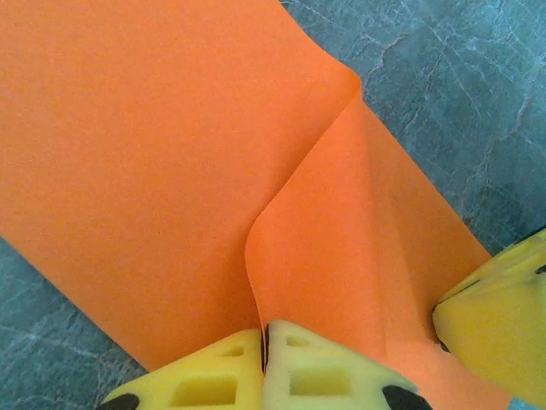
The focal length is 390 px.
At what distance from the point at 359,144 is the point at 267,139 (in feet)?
0.095

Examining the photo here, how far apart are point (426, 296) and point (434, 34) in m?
0.090

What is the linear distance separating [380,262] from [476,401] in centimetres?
5.5

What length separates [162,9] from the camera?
99 millimetres

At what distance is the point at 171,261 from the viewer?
0.296 ft

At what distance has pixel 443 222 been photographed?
12.4 cm

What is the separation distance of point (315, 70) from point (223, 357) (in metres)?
0.082

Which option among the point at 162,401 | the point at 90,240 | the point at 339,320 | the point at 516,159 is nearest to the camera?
the point at 162,401

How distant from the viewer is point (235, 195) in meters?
0.099

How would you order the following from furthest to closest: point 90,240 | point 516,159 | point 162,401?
point 516,159 → point 90,240 → point 162,401

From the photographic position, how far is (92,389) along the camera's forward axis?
0.081 m

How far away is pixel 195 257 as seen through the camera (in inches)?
3.65

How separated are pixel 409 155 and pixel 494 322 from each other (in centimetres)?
5.3

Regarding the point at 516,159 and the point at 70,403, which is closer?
the point at 70,403

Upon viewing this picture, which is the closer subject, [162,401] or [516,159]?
[162,401]

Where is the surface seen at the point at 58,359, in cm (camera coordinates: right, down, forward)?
(-4.5, 3.2, 8.0)

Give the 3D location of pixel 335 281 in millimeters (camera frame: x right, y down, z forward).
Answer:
(17, 21, 106)

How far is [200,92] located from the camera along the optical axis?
0.325ft

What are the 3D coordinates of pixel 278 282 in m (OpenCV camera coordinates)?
(0.001, 0.020, 0.100)

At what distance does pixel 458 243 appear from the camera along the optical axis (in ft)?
0.412

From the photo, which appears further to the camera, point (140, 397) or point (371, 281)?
point (371, 281)

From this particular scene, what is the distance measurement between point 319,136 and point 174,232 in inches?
1.93

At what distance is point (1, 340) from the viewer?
7.7cm
